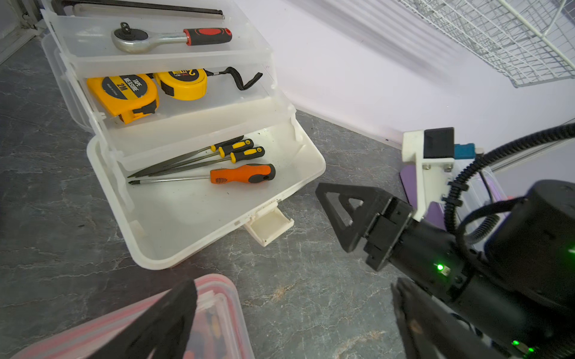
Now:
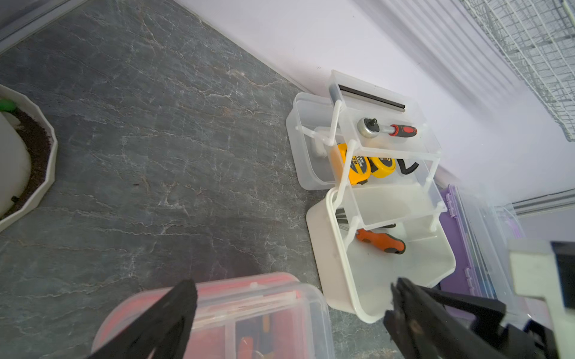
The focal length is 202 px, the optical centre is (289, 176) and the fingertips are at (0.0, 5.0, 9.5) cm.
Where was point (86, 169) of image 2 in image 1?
[25, 222]
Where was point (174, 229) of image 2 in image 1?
[128, 262]
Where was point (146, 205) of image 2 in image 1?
[94, 243]
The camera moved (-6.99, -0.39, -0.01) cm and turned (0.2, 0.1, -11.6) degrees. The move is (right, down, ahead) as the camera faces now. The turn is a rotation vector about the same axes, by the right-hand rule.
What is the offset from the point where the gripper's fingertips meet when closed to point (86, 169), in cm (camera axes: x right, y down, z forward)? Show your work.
Match in image 1: (25, 222)
Lens distortion: small
Corrected for the turn = (25, 222) rotated by (-0.2, -0.1, 11.6) degrees = (20, 169)
Disparity in x = 20 - 86 = -66 px
Pixels from centre = 20 - 289 = -269 px
Depth = (focal length * move right - pixels from centre * move ahead) / disparity = (202 * (-6.99) - (-269) * (-0.01)) / (-66) = (-1411.98 - 2.69) / (-66) = -1414.67 / (-66) = 21.4 cm
Right of the camera = (x - centre x) * depth / focal length = (86 - 289) * 21.4 / 202 = -21.5 cm
Down from the camera = (y - centre y) * depth / focal length = (169 - 176) * 21.4 / 202 = -0.7 cm
Offset = (right, down, depth) - fingertips = (-21.5, -0.7, 21.4) - (0.0, 5.0, 9.5) = (-21.5, -5.7, 11.9) cm
Between the fingers? no
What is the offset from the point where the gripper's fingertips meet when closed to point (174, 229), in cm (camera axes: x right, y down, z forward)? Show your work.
Match in image 1: (128, 262)
Lens distortion: small
Corrected for the turn = (128, 262) rotated by (-0.2, -0.1, 11.6) degrees = (113, 229)
Disparity in x = 113 - 174 = -61 px
Pixels from centre = 113 - 289 = -176 px
Depth = (focal length * move right - pixels from centre * move ahead) / disparity = (202 * (-6.99) - (-176) * (-0.01)) / (-61) = (-1411.98 - 1.76) / (-61) = -1413.74 / (-61) = 23.2 cm
Right of the camera ~ -13.3 cm
Down from the camera ~ 5.7 cm
Offset = (right, down, depth) - fingertips = (-13.3, 5.7, 23.2) - (0.0, 5.0, 9.5) = (-13.3, 0.7, 13.7) cm
Between the fingers? no
